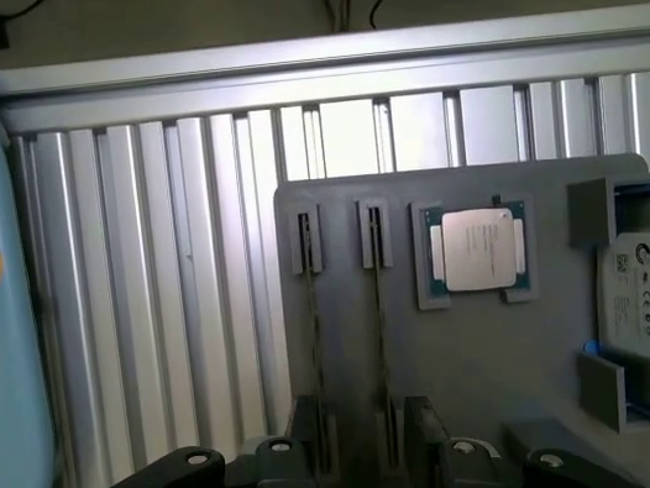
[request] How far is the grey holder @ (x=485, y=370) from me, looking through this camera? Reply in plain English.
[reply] 26.8 cm from the camera.
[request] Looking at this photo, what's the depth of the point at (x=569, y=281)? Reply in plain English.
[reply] Around 26.8 cm.
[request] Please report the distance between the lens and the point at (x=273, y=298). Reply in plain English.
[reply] Estimated at 27.4 cm.
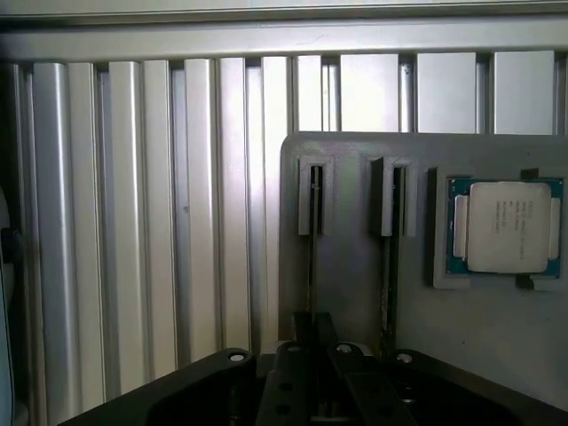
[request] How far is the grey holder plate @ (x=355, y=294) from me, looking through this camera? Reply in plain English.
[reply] 17.6 cm from the camera.
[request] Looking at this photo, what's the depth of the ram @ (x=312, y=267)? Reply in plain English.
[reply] Around 17.5 cm.
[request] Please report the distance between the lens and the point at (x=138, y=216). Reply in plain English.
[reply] Estimated at 18.5 cm.
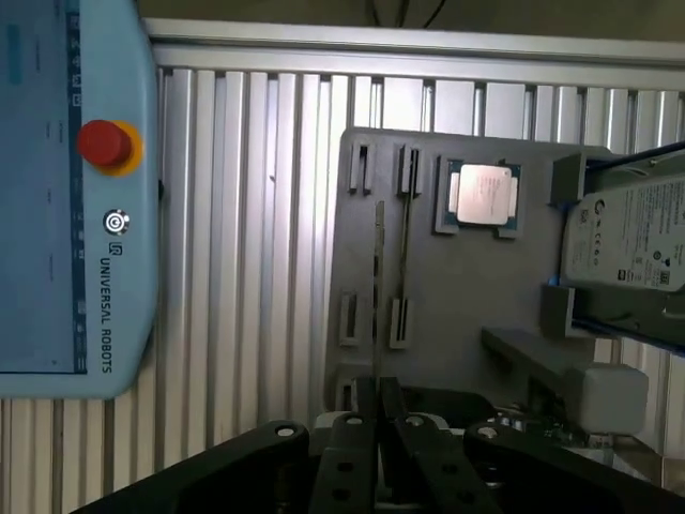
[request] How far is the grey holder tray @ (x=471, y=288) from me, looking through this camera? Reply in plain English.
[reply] 32.0 cm from the camera.
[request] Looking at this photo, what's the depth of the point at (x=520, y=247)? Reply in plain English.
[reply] Around 32.0 cm.
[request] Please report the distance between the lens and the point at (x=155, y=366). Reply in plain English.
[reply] Estimated at 32.5 cm.
